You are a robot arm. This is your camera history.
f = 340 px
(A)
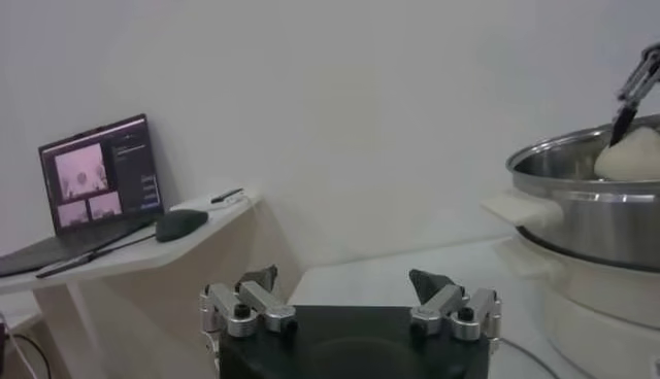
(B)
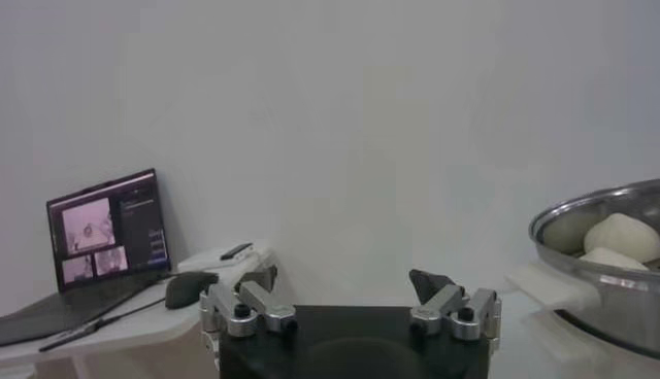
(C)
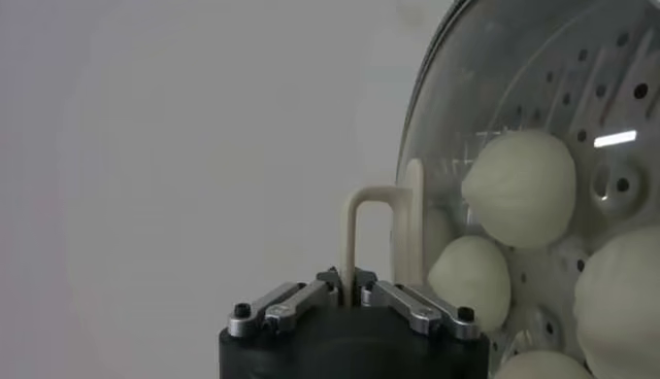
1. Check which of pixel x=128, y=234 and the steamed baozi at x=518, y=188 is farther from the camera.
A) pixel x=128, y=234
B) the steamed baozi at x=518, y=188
A) pixel x=128, y=234
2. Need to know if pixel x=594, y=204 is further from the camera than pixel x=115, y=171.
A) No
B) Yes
A) No
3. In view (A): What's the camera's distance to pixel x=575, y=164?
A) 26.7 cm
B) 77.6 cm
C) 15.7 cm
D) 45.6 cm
D) 45.6 cm
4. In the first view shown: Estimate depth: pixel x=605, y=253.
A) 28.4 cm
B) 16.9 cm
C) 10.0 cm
A) 28.4 cm
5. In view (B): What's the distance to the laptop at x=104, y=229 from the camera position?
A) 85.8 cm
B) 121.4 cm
A) 85.8 cm
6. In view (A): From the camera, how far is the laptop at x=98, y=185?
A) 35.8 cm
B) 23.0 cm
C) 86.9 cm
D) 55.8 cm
C) 86.9 cm
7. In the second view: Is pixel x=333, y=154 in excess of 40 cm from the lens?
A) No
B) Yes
B) Yes
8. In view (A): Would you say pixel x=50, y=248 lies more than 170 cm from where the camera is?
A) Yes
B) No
B) No
